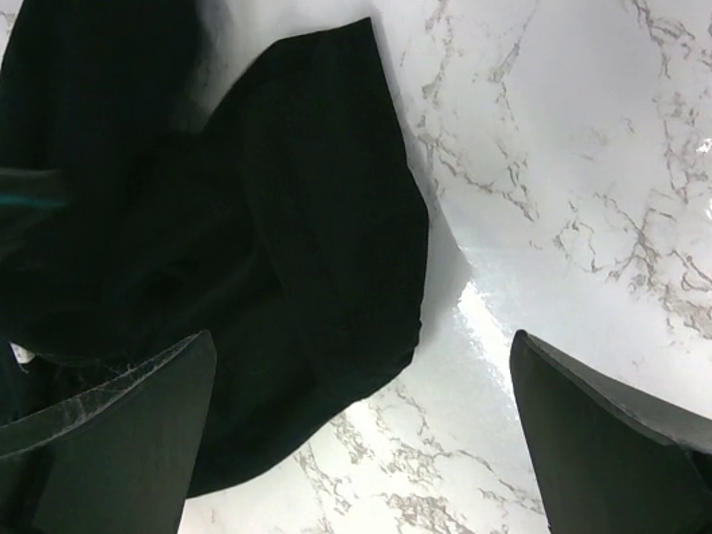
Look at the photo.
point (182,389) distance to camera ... 0.125m
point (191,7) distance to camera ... 0.247m
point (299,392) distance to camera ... 0.249m
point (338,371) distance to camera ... 0.223m
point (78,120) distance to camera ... 0.246m
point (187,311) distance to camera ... 0.248m
